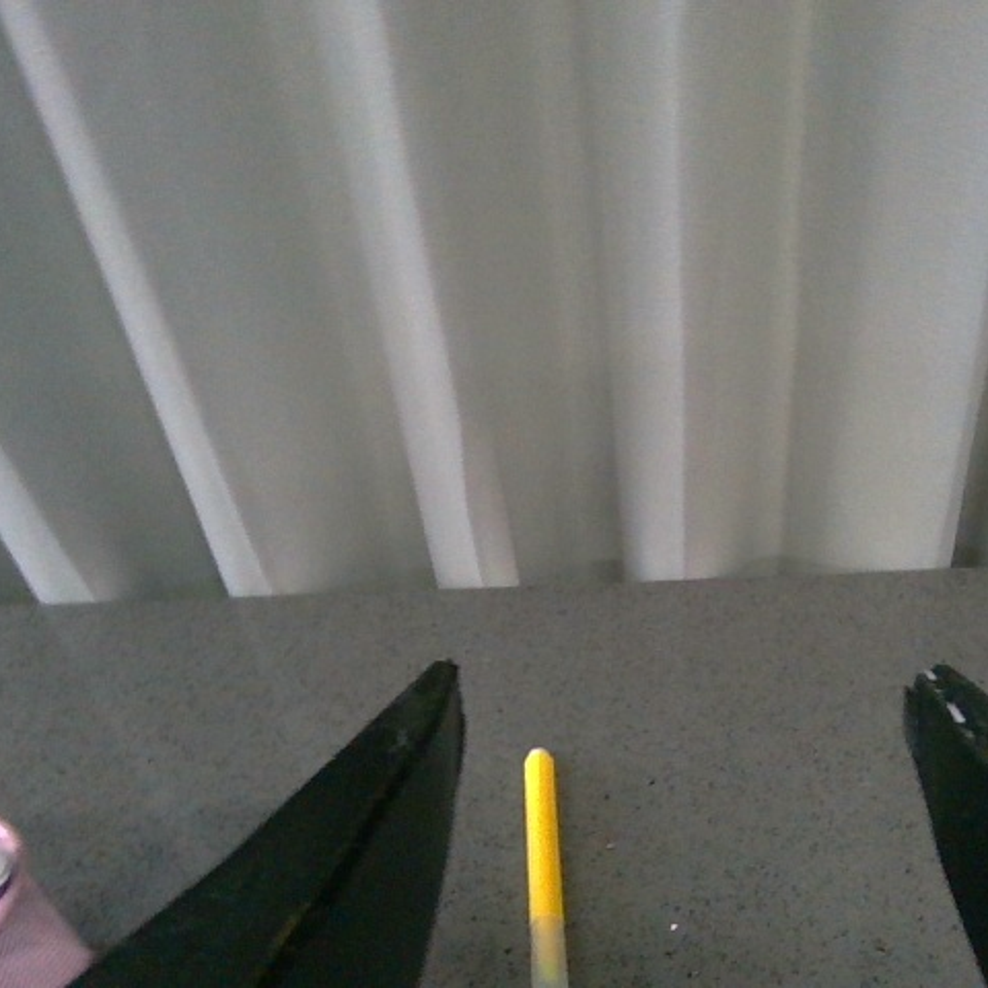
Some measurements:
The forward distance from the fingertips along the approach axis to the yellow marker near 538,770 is 0.239 m.
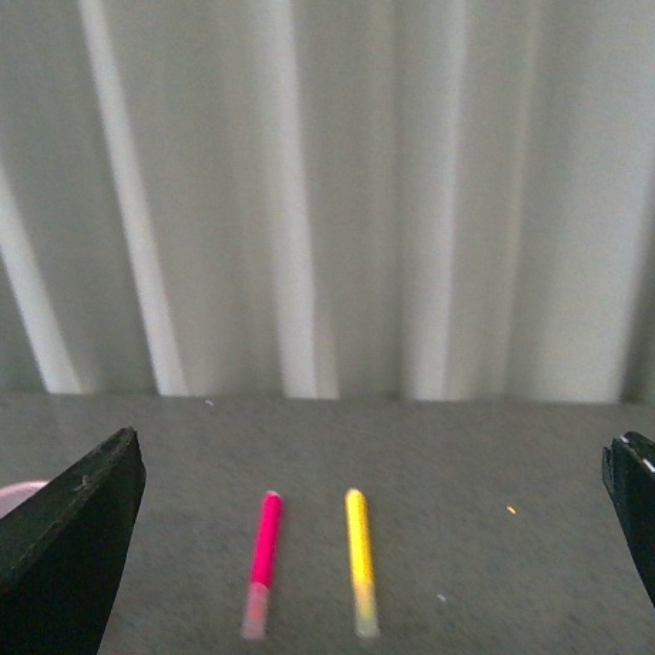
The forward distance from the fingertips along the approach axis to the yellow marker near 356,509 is 0.269 m.
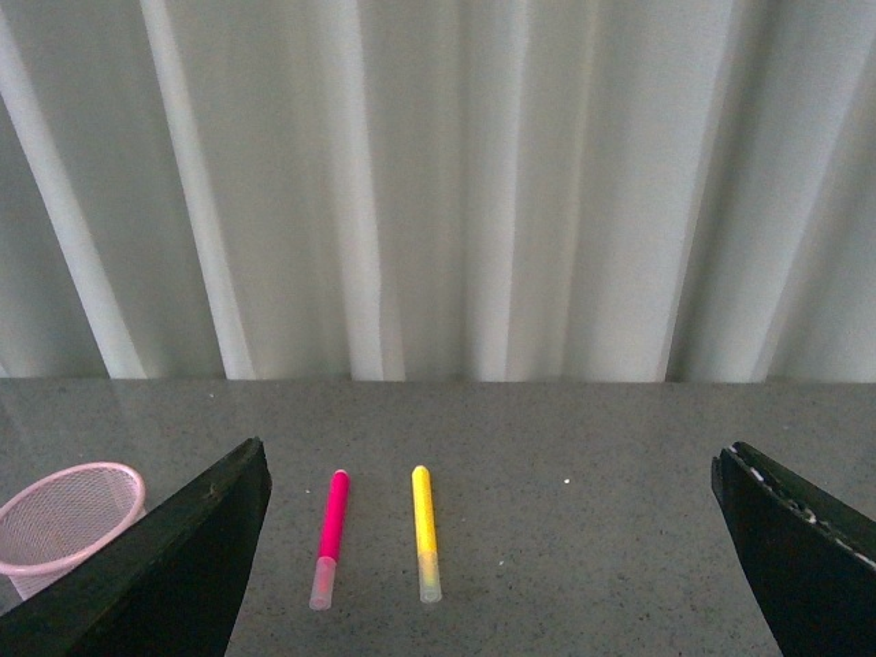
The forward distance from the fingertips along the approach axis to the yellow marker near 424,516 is 0.245 m.
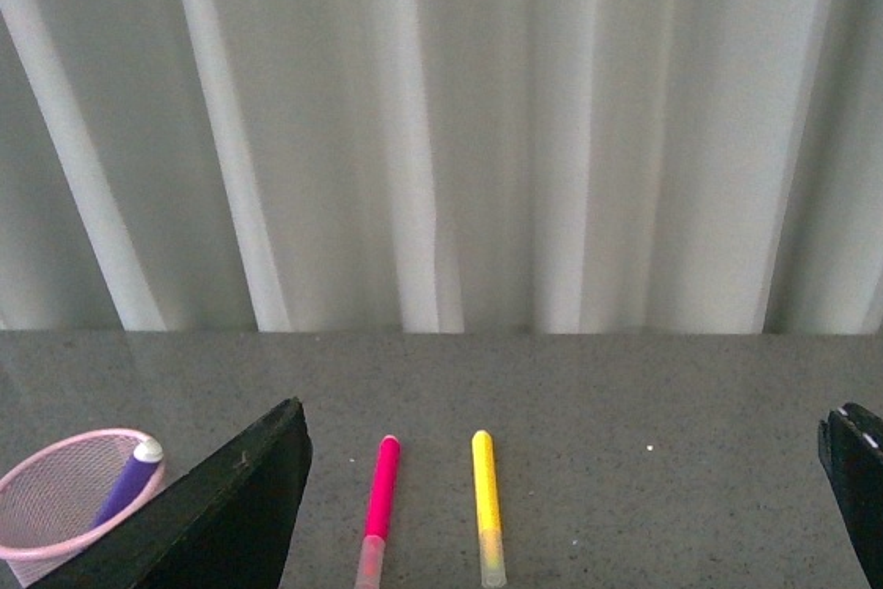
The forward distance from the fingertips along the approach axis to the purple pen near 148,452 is 0.182 m.
